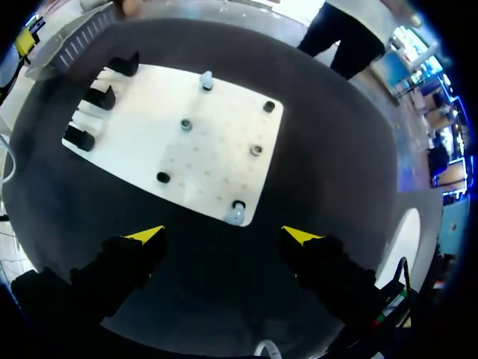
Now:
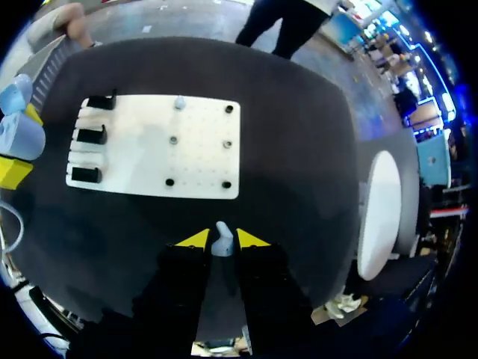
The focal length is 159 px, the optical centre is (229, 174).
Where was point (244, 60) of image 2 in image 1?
[297, 63]
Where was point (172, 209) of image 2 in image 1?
[156, 213]
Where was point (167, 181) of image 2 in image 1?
[160, 174]
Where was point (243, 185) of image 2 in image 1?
[259, 212]
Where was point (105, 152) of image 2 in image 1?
[107, 119]
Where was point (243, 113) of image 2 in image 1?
[284, 117]
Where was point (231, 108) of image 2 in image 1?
[272, 106]
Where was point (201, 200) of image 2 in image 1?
[197, 215]
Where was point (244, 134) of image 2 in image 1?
[281, 145]
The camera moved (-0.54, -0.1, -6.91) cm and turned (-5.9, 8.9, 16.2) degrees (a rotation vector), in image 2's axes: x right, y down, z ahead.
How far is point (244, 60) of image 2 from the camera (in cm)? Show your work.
Same point in image 1: (297, 63)
Lens distortion: too large to triangulate
Depth ≈ 27.4 cm
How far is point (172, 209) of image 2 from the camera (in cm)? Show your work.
Same point in image 1: (156, 213)
Lens distortion: too large to triangulate
Depth ≈ 21.3 cm
